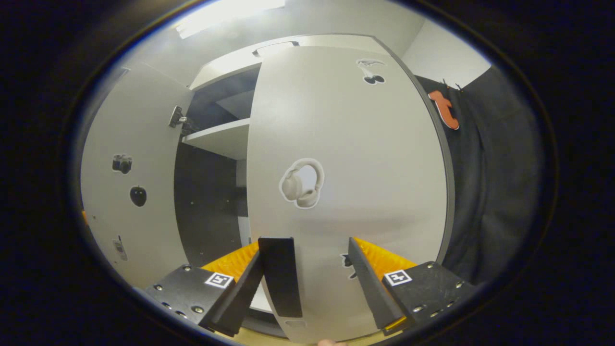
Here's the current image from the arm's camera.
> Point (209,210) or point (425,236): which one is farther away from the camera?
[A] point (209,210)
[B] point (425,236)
A
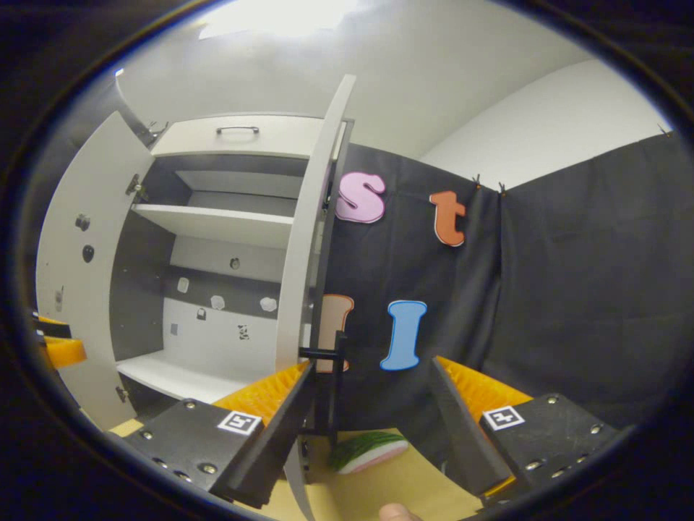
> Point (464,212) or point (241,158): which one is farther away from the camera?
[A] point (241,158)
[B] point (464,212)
B
